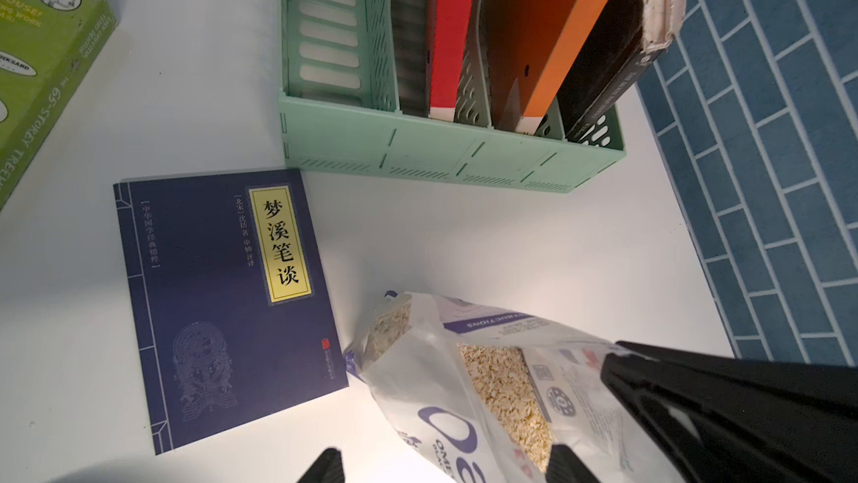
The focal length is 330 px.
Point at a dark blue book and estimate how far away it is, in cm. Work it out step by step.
Pixel: (224, 305)
Edge pixels: (211, 175), (252, 421)
Size in the image = √((252 − 211)² + (421 − 175)²) = 249 px
Actual size ≈ 18.4 cm
Depth = focal length × actual size / size in the image = 330 × 18.4 / 249 = 24.4 cm
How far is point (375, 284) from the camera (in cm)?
30.6
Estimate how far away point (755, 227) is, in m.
0.475
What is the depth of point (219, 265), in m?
0.257
